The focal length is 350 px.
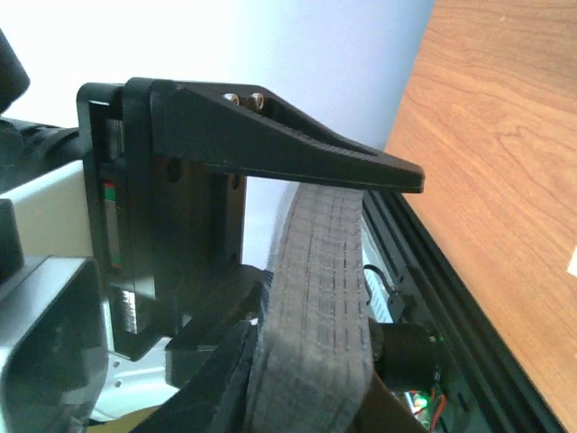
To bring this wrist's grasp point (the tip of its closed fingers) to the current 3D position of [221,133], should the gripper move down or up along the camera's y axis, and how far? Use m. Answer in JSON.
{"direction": "up", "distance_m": 0.056}

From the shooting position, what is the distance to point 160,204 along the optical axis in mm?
108

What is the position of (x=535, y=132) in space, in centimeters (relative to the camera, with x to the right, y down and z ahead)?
(17.4, -5.9, 24.8)

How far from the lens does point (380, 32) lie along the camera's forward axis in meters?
0.452

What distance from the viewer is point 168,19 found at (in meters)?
0.426

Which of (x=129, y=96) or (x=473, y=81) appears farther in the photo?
(x=473, y=81)

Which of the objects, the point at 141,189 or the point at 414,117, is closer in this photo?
the point at 141,189

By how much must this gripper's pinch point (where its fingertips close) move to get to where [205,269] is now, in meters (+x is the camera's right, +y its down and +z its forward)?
(-0.032, -0.014, 0.036)

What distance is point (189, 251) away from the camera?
121 millimetres

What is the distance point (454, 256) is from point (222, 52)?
0.367m

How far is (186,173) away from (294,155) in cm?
3.9

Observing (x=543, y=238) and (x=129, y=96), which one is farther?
(x=543, y=238)

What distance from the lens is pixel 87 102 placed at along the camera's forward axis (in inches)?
4.00

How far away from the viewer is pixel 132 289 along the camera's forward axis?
121mm

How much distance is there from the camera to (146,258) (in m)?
0.116

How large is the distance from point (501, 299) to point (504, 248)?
0.039 m

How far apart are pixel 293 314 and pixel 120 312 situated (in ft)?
0.297

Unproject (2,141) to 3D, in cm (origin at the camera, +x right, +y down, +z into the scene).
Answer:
(-11.6, -3.0, 14.1)

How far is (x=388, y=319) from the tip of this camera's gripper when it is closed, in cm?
37.3

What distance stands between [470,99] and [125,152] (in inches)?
12.46

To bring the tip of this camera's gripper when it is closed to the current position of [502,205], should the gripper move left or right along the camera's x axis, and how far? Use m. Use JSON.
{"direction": "right", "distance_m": 0.165}

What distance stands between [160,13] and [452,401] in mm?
485

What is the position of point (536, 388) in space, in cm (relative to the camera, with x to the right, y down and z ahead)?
(16.2, 11.3, 22.8)

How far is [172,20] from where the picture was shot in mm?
427

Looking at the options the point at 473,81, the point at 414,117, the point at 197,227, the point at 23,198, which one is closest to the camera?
the point at 23,198

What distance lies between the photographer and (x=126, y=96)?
0.320ft

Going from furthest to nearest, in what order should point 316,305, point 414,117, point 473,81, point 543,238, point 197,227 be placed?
point 414,117, point 473,81, point 543,238, point 197,227, point 316,305
